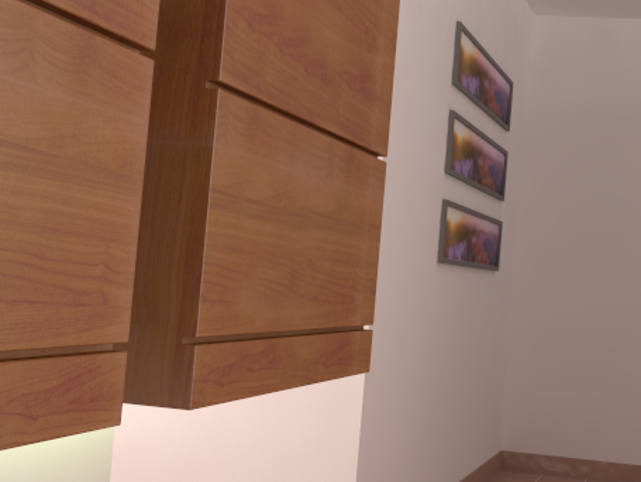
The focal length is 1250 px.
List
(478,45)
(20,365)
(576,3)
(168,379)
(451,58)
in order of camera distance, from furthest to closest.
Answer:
(576,3), (478,45), (451,58), (168,379), (20,365)

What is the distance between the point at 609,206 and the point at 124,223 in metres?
5.51

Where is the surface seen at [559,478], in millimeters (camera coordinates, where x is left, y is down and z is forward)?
(-1266, 1257, 6546)

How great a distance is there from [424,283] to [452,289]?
0.55 metres

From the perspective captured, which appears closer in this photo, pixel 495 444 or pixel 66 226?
pixel 66 226

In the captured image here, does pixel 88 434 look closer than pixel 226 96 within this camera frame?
No

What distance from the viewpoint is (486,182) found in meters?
5.70

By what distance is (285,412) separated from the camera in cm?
399

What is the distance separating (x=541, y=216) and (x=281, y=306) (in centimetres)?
496

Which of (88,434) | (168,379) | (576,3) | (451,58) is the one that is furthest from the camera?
(576,3)

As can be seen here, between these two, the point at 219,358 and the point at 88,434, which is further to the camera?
the point at 88,434

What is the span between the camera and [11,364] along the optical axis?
4.06 ft

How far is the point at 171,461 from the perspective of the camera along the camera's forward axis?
4096 mm

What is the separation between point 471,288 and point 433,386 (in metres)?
0.77

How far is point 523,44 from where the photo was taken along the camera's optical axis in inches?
256

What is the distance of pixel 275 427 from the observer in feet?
13.1

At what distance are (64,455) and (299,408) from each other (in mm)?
1894

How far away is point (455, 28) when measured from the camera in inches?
191

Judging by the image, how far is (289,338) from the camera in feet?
6.64

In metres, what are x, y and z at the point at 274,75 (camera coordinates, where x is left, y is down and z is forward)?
(0.07, -0.25, 1.87)

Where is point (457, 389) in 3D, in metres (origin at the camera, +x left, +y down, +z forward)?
(-0.59, 0.65, 5.41)

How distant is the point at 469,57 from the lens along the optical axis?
16.8 feet

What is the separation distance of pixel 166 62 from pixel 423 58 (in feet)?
9.03
